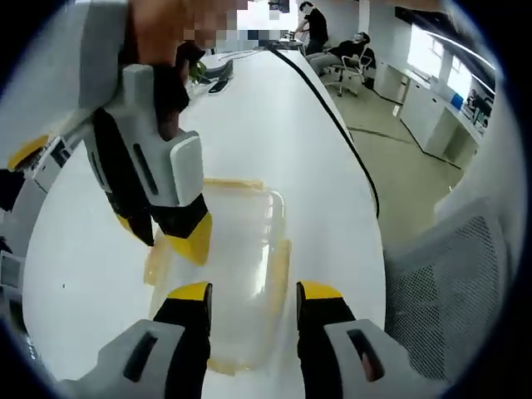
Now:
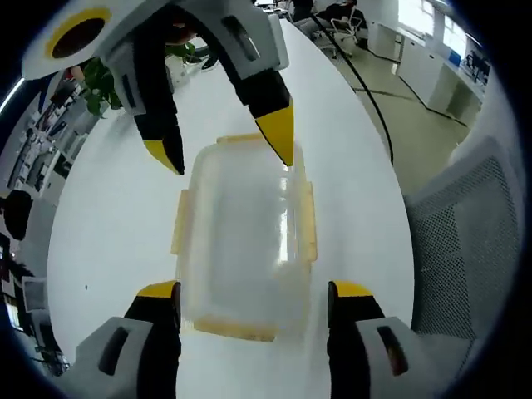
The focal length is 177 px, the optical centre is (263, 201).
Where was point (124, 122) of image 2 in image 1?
hidden
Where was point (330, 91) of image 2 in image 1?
[327, 136]
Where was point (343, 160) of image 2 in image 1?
[328, 211]
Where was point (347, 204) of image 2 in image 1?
[324, 256]
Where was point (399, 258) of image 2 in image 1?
[370, 309]
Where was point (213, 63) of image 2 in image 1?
[220, 88]
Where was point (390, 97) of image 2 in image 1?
[388, 140]
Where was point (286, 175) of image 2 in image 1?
[269, 224]
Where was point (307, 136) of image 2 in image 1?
[296, 183]
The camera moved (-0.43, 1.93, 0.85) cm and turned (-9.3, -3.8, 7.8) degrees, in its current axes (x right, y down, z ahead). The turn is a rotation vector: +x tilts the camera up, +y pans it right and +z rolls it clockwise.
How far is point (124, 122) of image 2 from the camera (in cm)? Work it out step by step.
In image 1: hidden, so can't triangulate
Depth ~ 45.2 cm
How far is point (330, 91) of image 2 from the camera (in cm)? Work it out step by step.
In image 1: (327, 136)
Lens distortion: too large to triangulate
Depth ~ 28.1 cm
